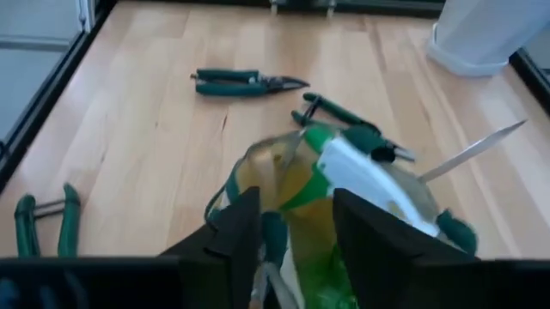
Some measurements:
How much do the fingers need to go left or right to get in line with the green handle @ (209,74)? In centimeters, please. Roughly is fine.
11 centimeters to the left
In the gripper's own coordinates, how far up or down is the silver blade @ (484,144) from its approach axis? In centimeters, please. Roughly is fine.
6 centimeters down
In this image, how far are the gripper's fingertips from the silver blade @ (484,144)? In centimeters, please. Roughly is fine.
38 centimeters
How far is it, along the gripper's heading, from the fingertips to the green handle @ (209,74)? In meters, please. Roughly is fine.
0.32 meters
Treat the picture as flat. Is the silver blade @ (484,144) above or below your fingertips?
above
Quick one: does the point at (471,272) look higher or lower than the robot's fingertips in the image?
lower
